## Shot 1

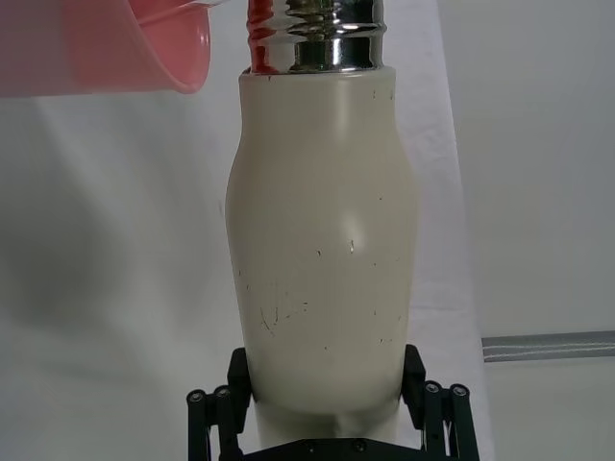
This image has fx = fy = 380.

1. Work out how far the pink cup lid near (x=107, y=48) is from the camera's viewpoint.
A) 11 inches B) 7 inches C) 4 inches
C
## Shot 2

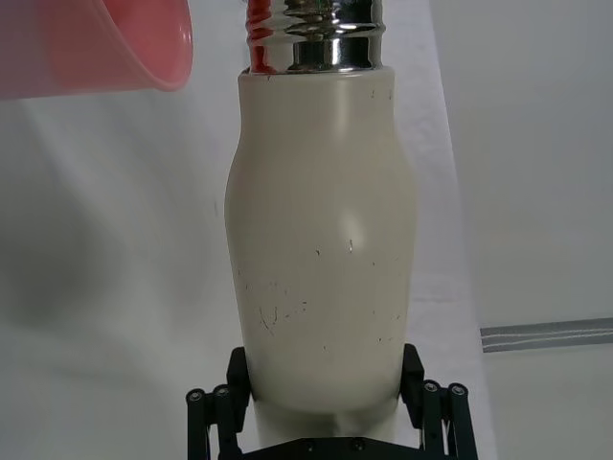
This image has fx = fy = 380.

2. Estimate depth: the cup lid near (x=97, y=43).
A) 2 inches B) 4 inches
B
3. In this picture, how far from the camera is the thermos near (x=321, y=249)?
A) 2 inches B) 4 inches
B
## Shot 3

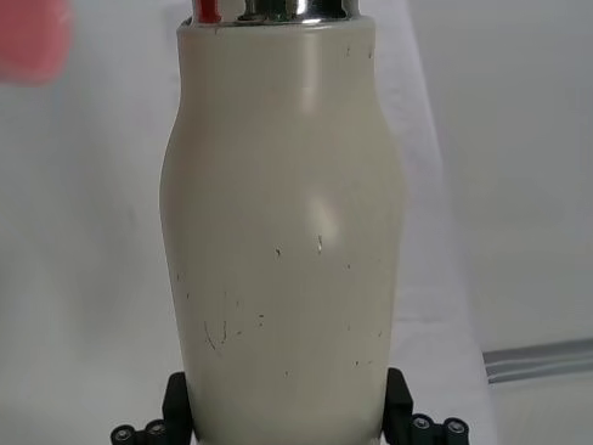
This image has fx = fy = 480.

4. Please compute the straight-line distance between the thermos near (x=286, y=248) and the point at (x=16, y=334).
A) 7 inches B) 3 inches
A
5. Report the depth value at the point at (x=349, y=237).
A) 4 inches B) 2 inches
A
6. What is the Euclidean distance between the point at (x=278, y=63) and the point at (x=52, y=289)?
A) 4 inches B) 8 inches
B
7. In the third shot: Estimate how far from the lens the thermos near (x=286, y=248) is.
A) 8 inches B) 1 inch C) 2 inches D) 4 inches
D
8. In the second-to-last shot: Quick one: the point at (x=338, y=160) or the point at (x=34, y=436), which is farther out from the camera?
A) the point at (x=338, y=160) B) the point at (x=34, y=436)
B
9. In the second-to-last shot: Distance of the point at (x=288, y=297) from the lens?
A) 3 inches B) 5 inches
B
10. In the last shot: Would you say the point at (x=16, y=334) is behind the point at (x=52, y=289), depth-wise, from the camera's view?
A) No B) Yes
A
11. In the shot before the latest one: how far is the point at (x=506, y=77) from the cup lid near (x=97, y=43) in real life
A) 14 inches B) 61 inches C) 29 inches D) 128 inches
C
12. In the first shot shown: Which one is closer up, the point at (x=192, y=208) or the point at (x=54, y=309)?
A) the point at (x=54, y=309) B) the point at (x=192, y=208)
A
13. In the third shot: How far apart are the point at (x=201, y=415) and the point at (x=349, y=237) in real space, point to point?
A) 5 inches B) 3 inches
B
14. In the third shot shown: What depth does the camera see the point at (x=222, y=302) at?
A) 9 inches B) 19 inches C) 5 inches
C
